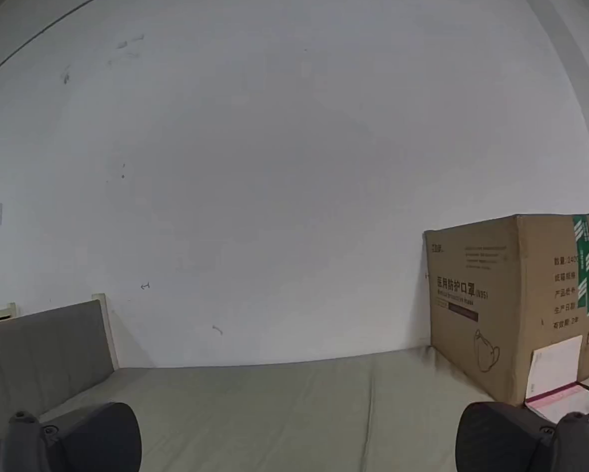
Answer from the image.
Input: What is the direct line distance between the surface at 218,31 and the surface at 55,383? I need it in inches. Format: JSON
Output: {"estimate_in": 70.2}
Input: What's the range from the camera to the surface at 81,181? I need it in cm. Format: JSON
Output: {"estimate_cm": 124.0}
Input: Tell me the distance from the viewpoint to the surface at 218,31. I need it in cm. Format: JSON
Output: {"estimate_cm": 125.3}
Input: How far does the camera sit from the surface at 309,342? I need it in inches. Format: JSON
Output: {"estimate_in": 44.2}
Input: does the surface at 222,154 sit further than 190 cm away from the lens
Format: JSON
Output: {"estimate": false}
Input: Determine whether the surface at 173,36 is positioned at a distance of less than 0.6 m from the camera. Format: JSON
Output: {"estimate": false}
